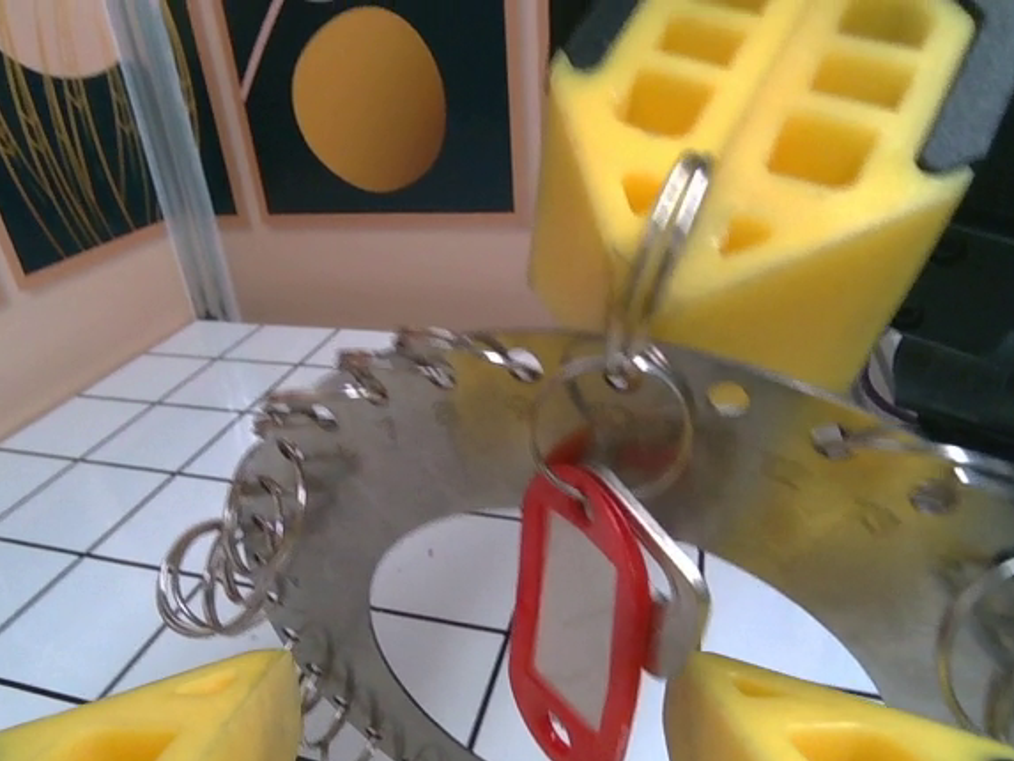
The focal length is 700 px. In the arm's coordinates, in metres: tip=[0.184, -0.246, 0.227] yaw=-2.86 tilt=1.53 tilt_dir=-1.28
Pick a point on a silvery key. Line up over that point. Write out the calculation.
Silvery key: at (673, 602)
Where the gripper would land: below the image
Offset right in the image: about 0.023 m
Offset up in the image: about -0.006 m (as if seen from straight overhead; perspective puts the point's pixel above the landing spot)
Image right, in the arm's axes = (cos(yaw), sin(yaw)) = (cos(-2.86), sin(-2.86)) = (-0.961, -0.278)
Image up, in the arm's axes = (-sin(yaw), cos(yaw)) = (0.278, -0.961)
Move = offset right * image right + offset up * image up = 0.023 * (-0.961, -0.278) + (-0.006) * (0.278, -0.961) = (-0.024, -0.001) m
New position = tip + move = (0.184, -0.246) + (-0.024, -0.001) = (0.160, -0.247) m
Length of the move = sqrt((-0.024)^2 + (-0.001)^2) = 0.024 m
Already lined up (within 0.02 m)? 0.024 >= 0.02, so no
